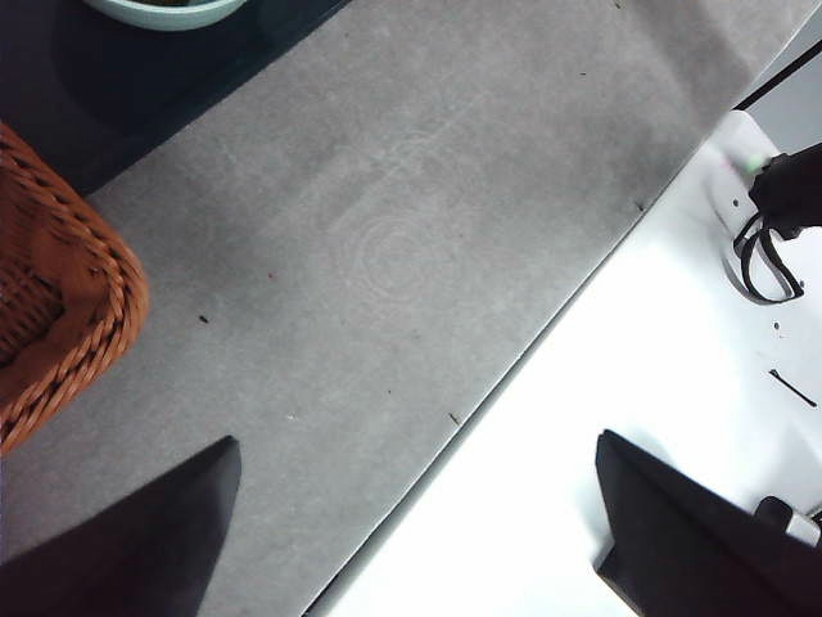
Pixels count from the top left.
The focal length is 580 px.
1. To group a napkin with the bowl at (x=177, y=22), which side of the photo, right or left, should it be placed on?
left
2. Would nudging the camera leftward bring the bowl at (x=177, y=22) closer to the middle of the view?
yes
